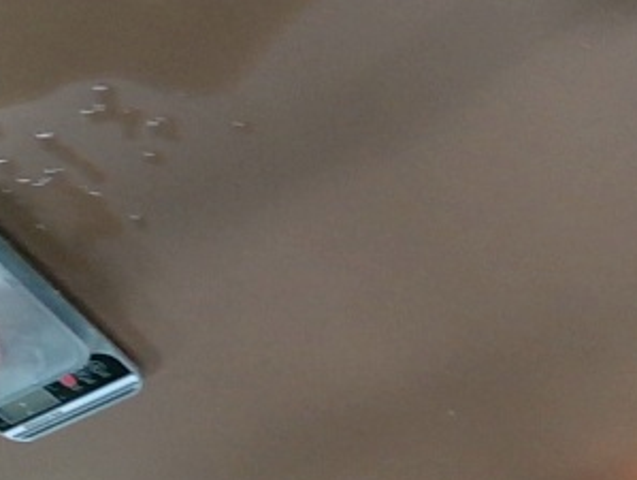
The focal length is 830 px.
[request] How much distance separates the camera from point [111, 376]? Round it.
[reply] 64 cm
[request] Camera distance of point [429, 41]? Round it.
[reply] 49 cm
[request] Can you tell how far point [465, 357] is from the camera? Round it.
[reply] 64 cm
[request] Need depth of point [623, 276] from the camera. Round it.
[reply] 58 cm
